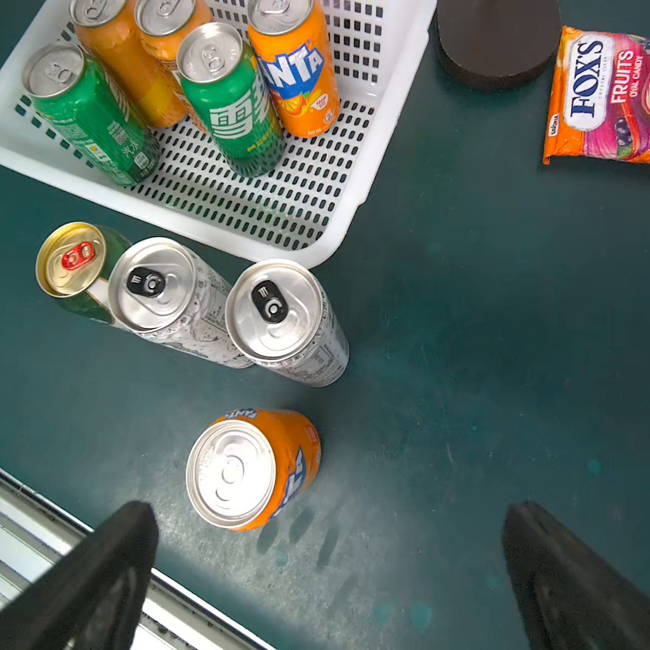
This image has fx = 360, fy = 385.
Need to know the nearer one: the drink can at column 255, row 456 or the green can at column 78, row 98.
The drink can
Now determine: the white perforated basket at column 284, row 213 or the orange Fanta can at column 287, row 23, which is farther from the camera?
The white perforated basket
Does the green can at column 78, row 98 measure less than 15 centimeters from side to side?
Yes
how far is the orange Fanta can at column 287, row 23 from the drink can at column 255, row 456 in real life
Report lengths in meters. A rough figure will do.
0.30 meters
